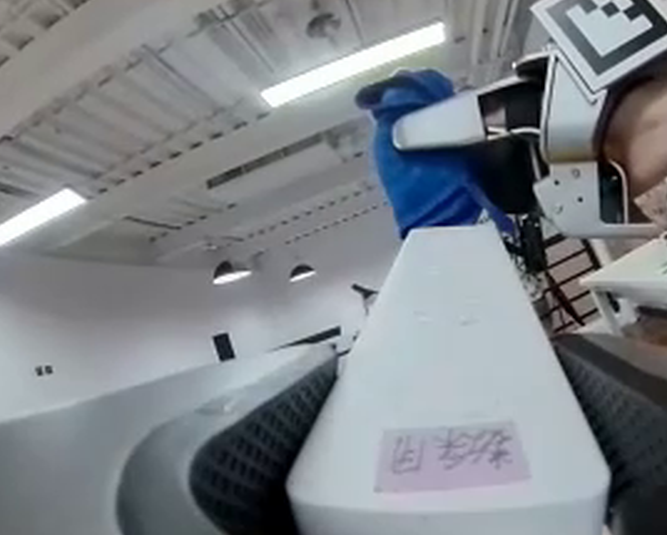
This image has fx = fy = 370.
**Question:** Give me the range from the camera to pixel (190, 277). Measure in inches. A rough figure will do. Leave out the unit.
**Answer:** 202

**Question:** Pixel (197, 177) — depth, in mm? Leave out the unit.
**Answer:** 3283

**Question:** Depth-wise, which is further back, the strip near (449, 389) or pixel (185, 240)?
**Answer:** pixel (185, 240)

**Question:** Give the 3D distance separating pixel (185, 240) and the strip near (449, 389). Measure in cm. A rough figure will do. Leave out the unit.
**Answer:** 487

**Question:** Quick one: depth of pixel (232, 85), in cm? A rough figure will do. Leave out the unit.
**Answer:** 259

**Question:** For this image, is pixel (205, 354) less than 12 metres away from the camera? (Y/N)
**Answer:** Y

